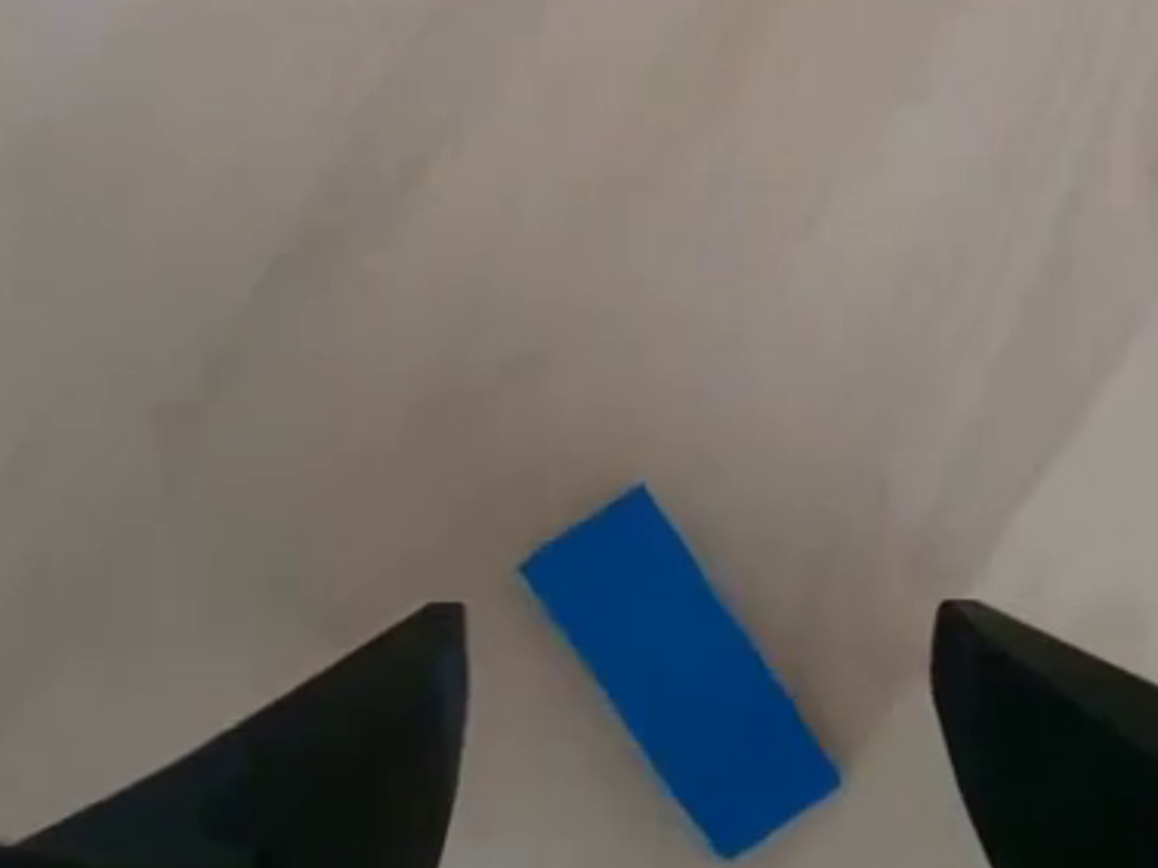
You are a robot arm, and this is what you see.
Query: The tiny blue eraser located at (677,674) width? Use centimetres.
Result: Roughly 2 centimetres
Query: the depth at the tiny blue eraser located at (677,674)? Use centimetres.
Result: Roughly 13 centimetres
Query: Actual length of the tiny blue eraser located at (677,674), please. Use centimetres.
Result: Roughly 5 centimetres
